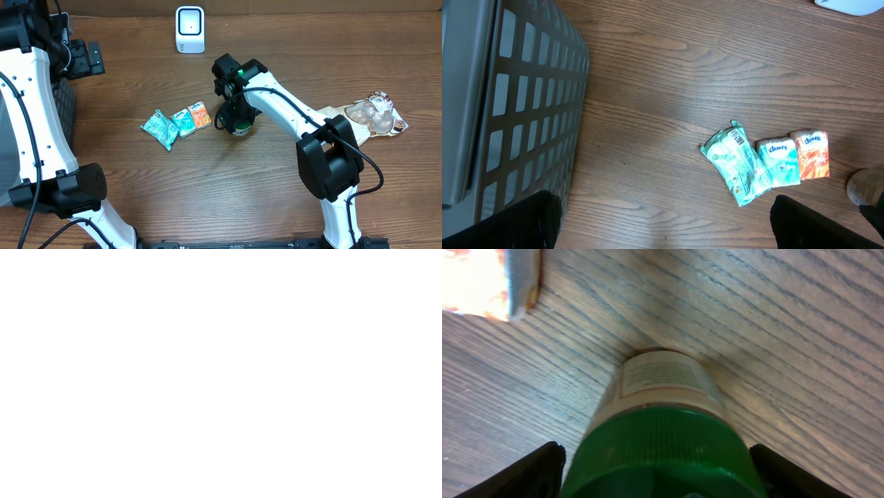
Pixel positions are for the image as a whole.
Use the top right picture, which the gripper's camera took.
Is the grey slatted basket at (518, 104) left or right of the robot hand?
Left, as far as I can tell.
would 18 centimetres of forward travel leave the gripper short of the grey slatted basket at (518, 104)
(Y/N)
N
